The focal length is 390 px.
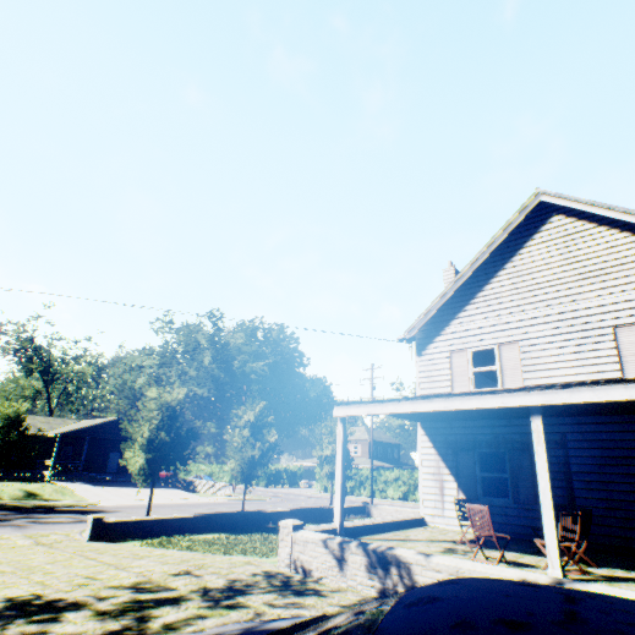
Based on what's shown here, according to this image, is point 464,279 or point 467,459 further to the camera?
point 464,279

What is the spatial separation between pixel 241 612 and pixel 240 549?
653 cm

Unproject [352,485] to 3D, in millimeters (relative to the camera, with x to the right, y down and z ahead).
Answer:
(4395, 20701, 47070)

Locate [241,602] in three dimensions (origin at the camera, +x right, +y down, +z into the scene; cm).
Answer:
(-128, 482, 639)

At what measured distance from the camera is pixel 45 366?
6283 cm

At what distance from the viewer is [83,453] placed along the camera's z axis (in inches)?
1514

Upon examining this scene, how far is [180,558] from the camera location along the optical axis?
32.1 feet

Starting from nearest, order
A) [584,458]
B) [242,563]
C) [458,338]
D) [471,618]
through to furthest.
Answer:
1. [471,618]
2. [242,563]
3. [584,458]
4. [458,338]

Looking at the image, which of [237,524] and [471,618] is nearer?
[471,618]

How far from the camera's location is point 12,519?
64.1 ft

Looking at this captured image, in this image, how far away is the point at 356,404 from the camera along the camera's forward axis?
1048 cm

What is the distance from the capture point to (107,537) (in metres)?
15.4

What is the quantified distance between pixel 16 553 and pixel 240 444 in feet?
43.9

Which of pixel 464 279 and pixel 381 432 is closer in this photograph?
pixel 464 279

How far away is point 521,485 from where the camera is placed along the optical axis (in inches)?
458

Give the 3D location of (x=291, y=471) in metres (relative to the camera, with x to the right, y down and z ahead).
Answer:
(-4.16, 25.39, 62.98)

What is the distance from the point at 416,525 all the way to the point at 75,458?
139 ft

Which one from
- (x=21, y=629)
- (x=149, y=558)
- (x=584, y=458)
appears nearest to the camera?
(x=21, y=629)

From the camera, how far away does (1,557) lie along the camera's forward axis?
1118 cm

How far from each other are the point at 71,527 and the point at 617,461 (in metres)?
21.8

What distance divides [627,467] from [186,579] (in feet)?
37.1

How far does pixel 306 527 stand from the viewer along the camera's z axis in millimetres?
9225

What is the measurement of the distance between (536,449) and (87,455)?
48.0 m
